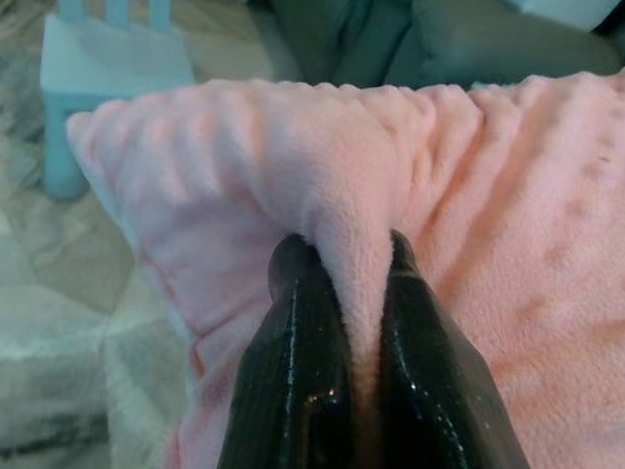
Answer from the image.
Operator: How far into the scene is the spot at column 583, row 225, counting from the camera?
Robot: 109 mm
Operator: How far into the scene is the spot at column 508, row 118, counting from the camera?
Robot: 132 mm
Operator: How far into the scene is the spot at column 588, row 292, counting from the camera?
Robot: 97 mm
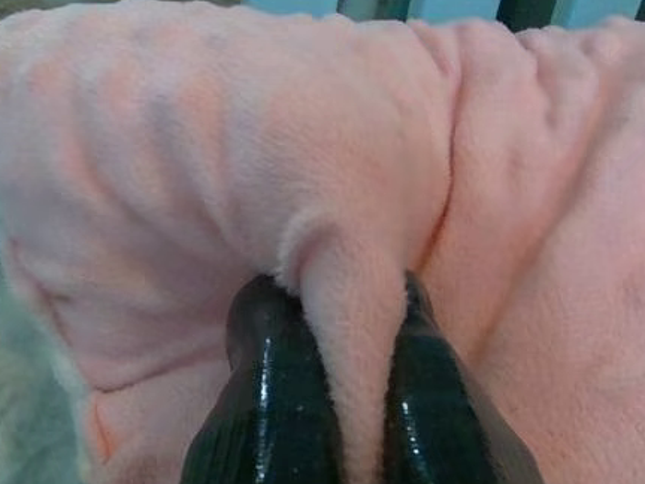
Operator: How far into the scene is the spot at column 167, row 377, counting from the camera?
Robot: 120 mm
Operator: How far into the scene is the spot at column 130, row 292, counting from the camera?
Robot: 110 mm
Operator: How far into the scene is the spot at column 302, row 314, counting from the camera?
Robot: 72 mm
